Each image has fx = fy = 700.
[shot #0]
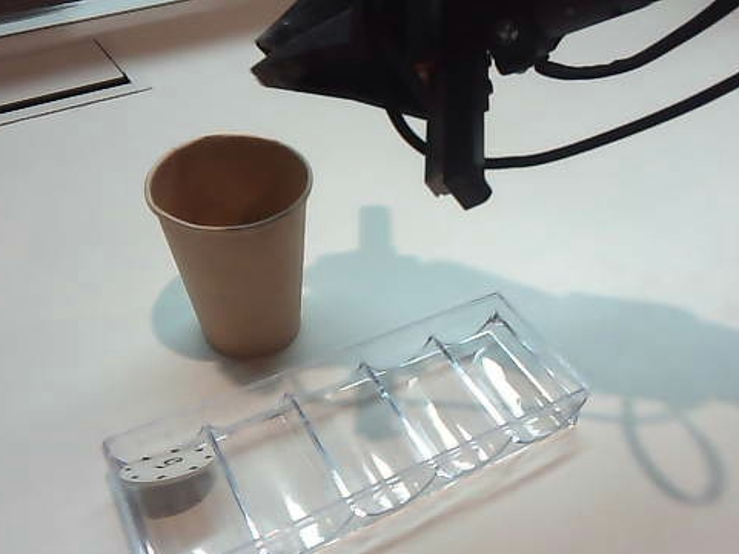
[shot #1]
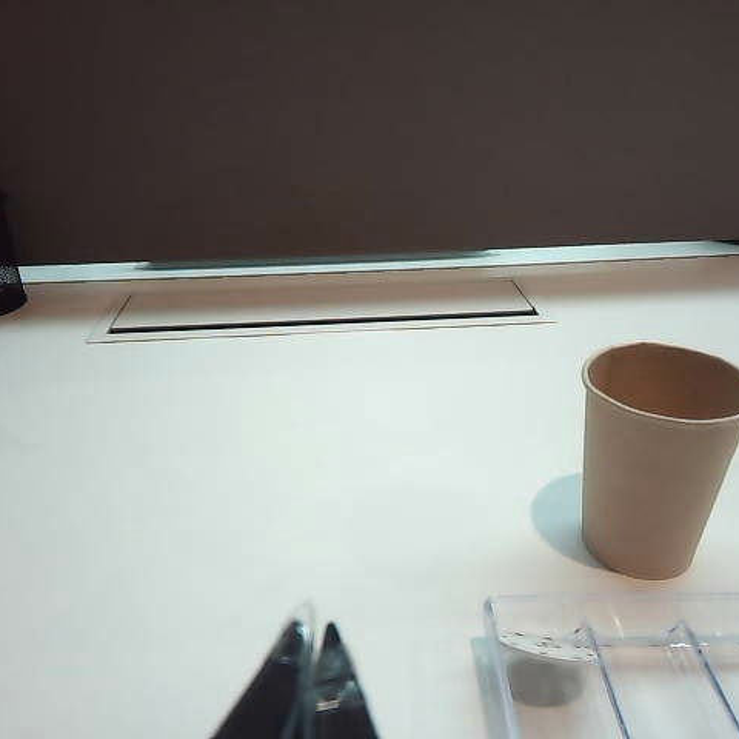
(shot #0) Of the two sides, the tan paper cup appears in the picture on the left.
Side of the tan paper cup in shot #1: right.
